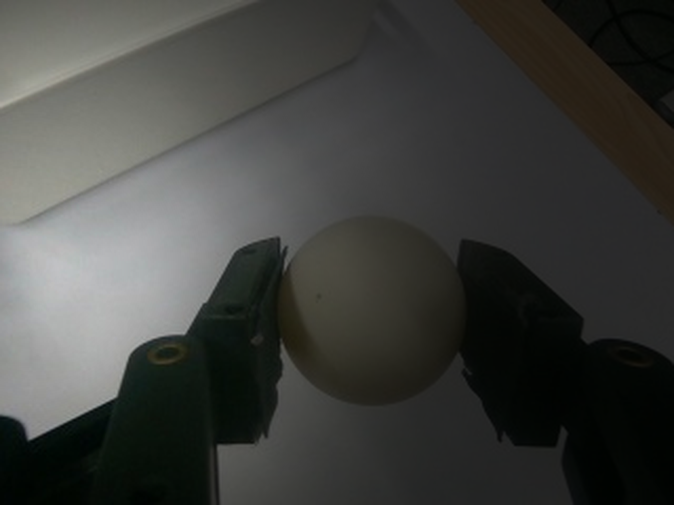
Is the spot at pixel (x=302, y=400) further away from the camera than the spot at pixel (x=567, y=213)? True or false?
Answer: False.
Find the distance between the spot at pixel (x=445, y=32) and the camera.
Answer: 35.8 centimeters.
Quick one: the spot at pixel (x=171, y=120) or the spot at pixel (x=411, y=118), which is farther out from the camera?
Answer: The spot at pixel (x=411, y=118).
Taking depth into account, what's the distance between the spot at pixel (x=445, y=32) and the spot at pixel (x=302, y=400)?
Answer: 29.4 centimeters.
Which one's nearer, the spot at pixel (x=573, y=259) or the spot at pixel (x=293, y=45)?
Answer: The spot at pixel (x=293, y=45).
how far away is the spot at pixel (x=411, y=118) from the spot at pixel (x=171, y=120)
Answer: 16.4 centimeters.
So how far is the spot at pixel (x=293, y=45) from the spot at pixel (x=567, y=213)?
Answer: 21.4 centimeters.
